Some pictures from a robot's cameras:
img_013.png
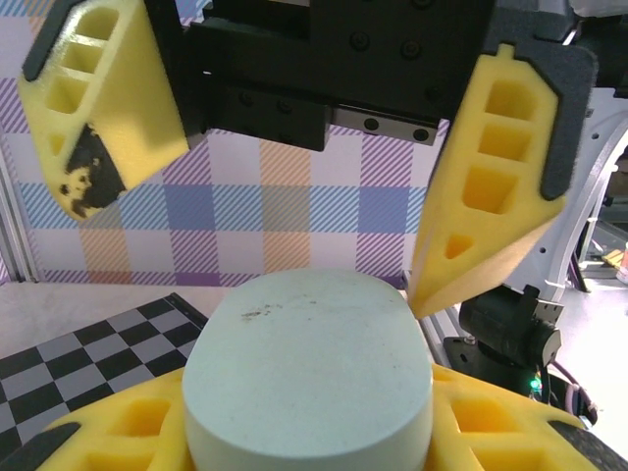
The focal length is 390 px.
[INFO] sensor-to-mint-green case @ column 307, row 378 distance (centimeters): 6
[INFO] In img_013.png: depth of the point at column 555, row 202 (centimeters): 8
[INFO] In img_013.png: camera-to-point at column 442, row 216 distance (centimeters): 8
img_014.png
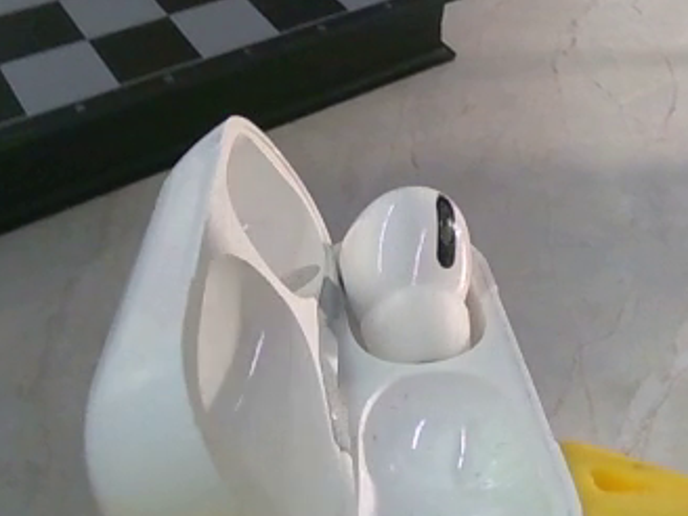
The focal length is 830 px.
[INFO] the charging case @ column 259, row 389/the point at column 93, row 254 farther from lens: point at column 93, row 254
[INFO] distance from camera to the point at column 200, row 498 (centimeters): 6
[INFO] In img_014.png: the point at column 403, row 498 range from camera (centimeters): 7
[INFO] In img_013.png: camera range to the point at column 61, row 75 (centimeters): 10
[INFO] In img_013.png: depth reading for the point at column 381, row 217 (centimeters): 70
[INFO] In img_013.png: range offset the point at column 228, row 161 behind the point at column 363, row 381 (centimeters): 62
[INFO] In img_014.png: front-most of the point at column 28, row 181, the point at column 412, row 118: point at column 28, row 181
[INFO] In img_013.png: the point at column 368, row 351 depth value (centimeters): 6
